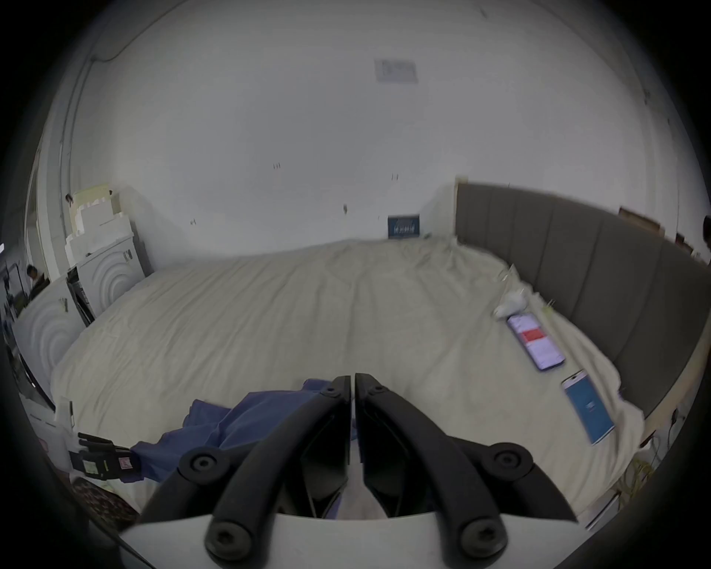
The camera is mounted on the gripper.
Query: Can you tell how far the spot at [224, 251] is from the camera?
Result: 1.144m
Query: What's the range from the camera to the spot at [329, 347]?
Result: 0.418m
Query: What's nearer the camera in this picture, the spot at [377, 314] or the spot at [434, 327]?
Result: the spot at [434, 327]
Query: Where along the depth axis is the spot at [212, 339], counting from the camera?
Result: 0.445m
Query: Estimate the distance between the camera and the spot at [419, 399].
Result: 0.293m
